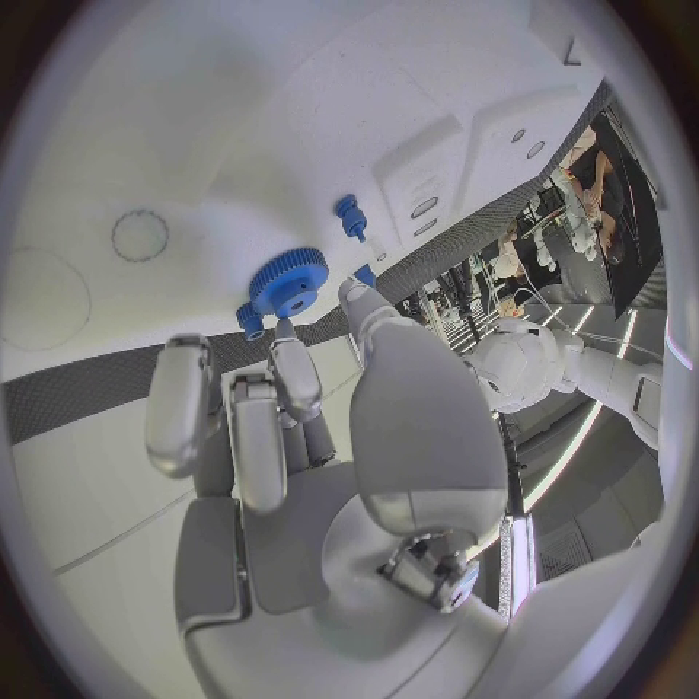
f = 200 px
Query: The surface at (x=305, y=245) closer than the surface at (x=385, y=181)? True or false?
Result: False
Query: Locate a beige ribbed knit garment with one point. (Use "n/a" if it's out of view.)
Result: n/a
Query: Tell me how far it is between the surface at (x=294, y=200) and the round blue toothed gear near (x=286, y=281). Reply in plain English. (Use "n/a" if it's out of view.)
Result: roughly 4.9 centimeters
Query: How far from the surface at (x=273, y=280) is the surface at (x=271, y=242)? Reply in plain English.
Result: Around 2.0 centimeters, point to point.
